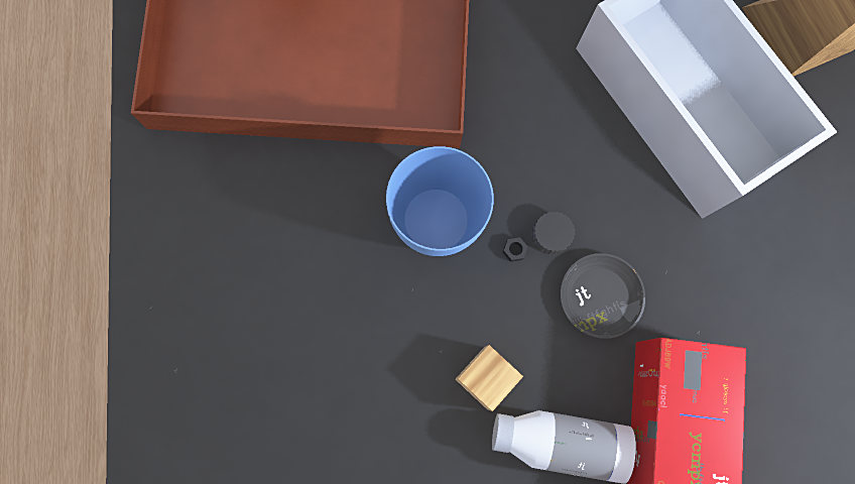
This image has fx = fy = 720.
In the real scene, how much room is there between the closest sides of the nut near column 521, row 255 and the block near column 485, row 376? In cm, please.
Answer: 8.1
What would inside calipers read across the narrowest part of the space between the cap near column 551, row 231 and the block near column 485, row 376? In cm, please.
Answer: 10.2
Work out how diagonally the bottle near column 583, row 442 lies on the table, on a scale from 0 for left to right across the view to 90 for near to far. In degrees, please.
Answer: 10
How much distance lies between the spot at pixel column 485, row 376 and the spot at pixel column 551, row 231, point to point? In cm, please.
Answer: 14.4
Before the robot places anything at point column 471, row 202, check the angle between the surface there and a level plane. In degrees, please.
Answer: 73
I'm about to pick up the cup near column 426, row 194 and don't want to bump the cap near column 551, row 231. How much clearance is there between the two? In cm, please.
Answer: 5.2
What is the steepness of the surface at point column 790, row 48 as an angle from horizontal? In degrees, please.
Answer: 90
